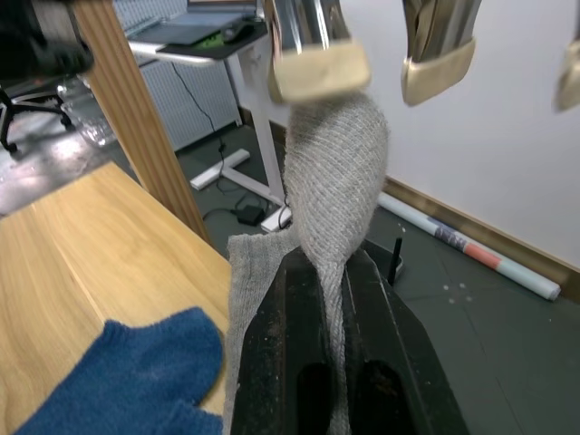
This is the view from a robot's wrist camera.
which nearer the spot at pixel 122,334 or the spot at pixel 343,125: The spot at pixel 343,125.
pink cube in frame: False.
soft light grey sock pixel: 336,182
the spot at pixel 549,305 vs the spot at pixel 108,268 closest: The spot at pixel 108,268.
